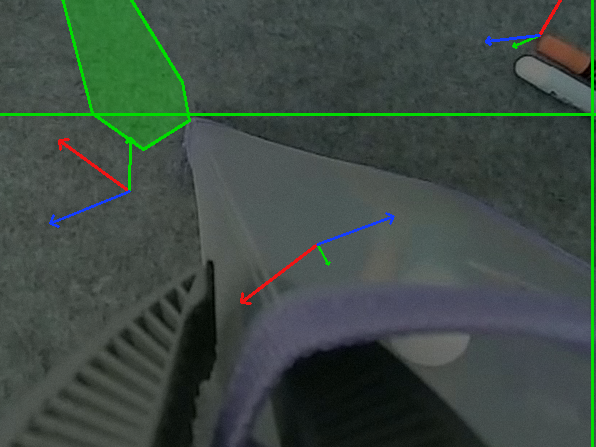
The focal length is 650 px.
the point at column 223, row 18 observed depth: 30 centimetres.
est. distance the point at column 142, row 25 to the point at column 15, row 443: 24 centimetres.
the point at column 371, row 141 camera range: 31 centimetres.
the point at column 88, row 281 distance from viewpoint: 27 centimetres.
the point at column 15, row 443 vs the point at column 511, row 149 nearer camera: The point at column 15, row 443.
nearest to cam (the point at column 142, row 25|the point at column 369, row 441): The point at column 369, row 441.
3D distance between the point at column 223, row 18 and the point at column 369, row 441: 25 centimetres.
